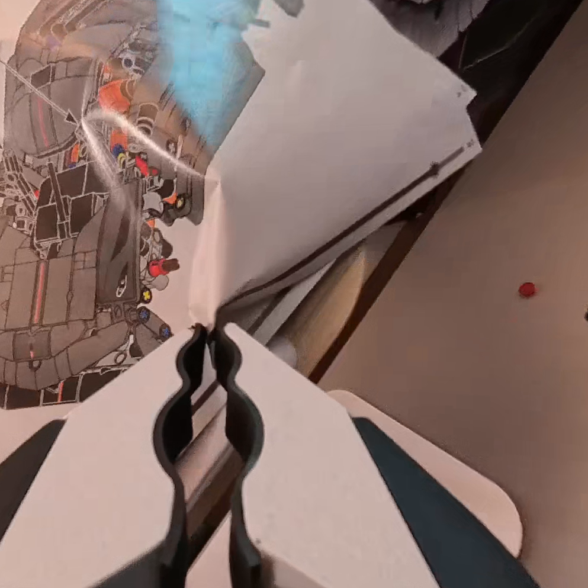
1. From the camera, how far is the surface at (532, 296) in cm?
31.2 cm
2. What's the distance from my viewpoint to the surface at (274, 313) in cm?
15.4 cm
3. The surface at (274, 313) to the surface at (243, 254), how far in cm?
2.2 cm
